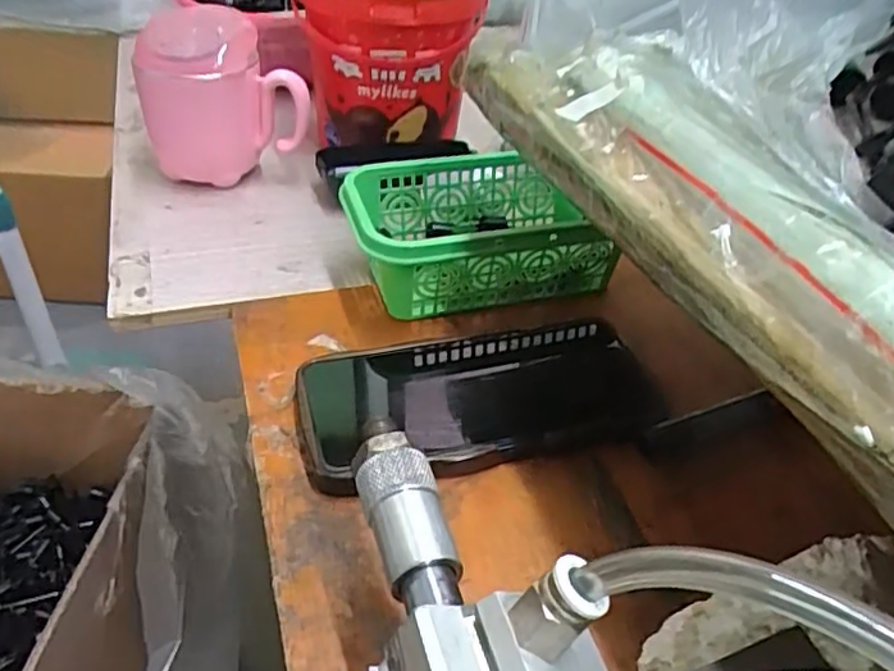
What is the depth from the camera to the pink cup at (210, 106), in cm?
49.6
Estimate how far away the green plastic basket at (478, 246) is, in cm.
42.0
